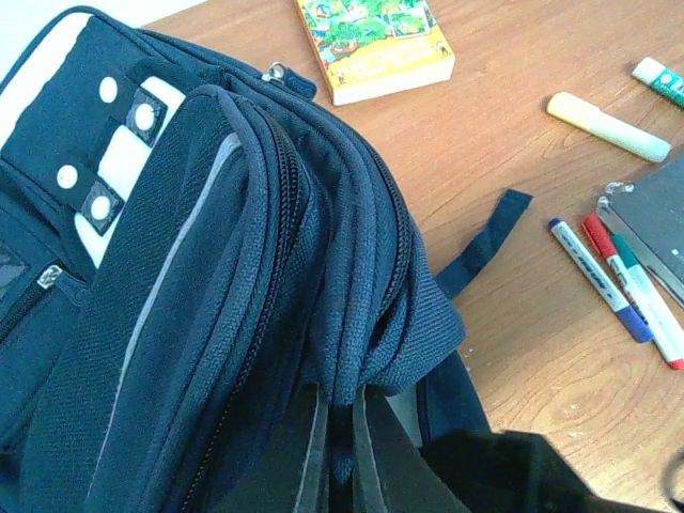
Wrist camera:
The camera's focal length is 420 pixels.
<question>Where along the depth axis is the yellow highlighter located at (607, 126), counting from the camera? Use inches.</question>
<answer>Maybe 15.9 inches.</answer>
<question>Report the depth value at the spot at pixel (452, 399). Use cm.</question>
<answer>30.4 centimeters.</answer>
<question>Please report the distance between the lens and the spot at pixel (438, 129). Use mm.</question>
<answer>It's about 419 millimeters away.</answer>
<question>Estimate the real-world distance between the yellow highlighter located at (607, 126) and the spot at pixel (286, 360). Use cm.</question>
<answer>Roughly 43.5 centimeters in a straight line.</answer>
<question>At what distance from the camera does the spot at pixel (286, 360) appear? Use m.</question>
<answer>Maybe 0.103 meters.</answer>
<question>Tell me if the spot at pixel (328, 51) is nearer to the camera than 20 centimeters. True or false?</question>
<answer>False.</answer>
